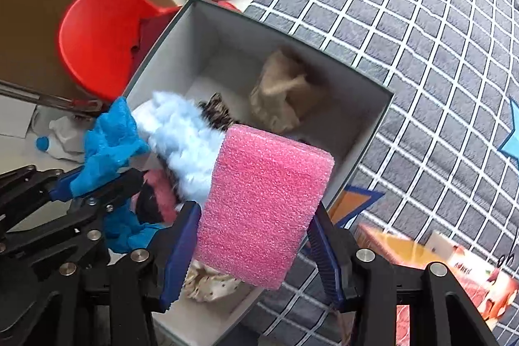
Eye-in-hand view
Question: With the blue cloth at 112,142 as the reference, is the pink foam sponge to its left or right in the image?
Answer: Right

Question: Would a finger opening of 9 centimeters be too small for the pink foam sponge? Answer yes or no.
Answer: No

